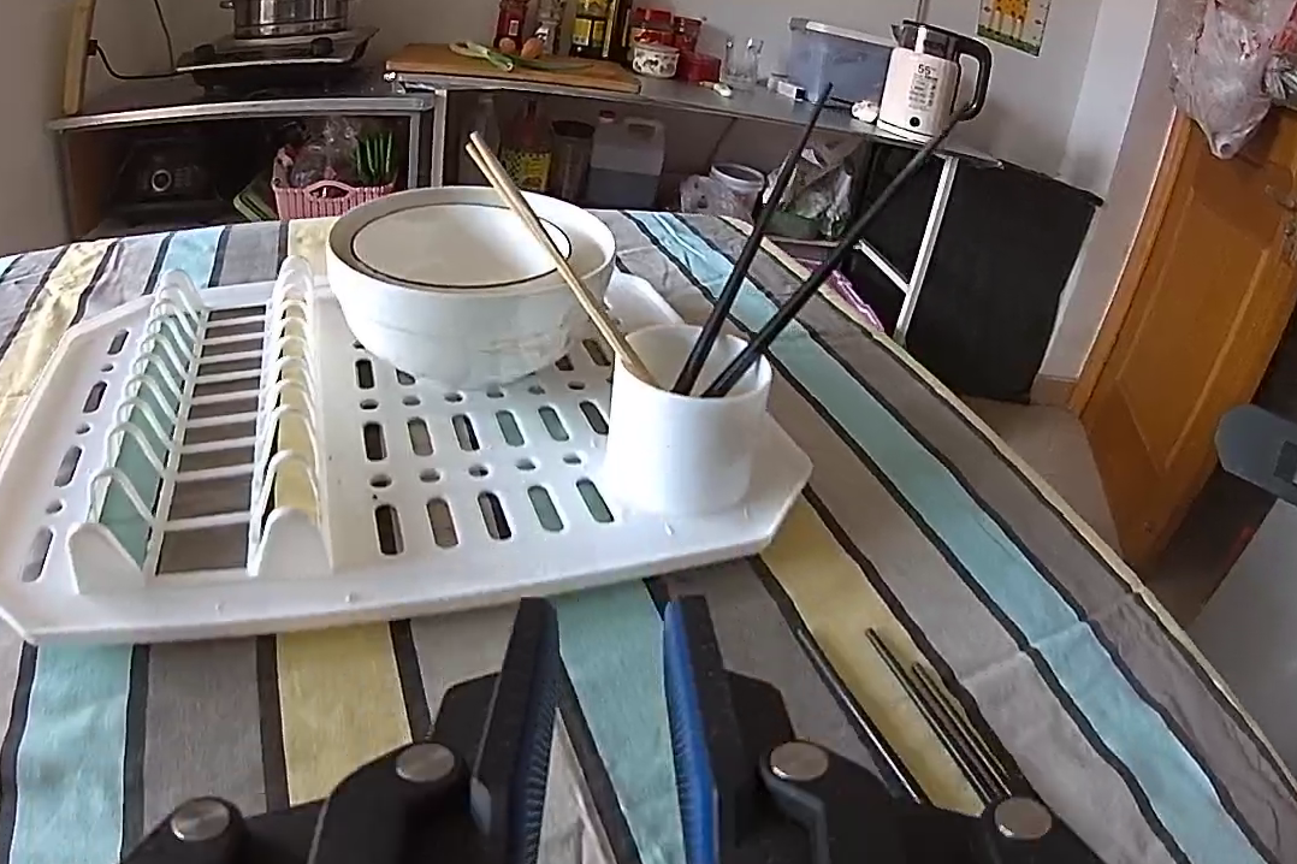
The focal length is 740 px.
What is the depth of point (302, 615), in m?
0.245
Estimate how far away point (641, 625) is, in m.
0.282
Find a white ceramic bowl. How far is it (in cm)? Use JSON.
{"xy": [433, 260], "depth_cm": 40.4}
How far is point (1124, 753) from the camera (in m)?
0.240
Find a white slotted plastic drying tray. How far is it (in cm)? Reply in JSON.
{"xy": [313, 483], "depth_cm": 28.0}
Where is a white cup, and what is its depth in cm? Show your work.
Pixel: (680, 450)
Edges: (610, 410), (764, 435)
Apparent span = √((764 - 610)² + (435 - 410)²) = 156 px
True span ≈ 6.7 cm
Distance from the camera = focal length × true span / apparent span = 740 × 6.7 / 156 = 31.8 cm
